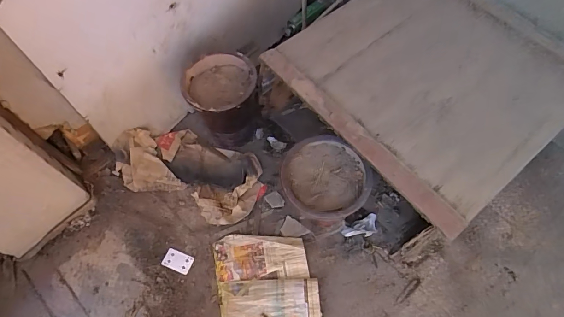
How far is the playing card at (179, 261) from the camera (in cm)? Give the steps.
Edge pixels: (164, 255), (191, 267)
Real span ≈ 9.8 cm
Apparent span = √((191 - 164)² + (267 - 255)²) = 30 px
Focal length ≈ 350 px
Depth = focal length · real span / apparent span = 350 · 9.8 / 30 = 114.3 cm
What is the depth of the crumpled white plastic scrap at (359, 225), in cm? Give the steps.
Edge pixels: (341, 234), (376, 215)
Real span ≈ 13.7 cm
Apparent span = √((376 - 341)² + (234 - 215)²) = 40 px
Depth = focal length · real span / apparent span = 350 · 13.7 / 40 = 119.9 cm
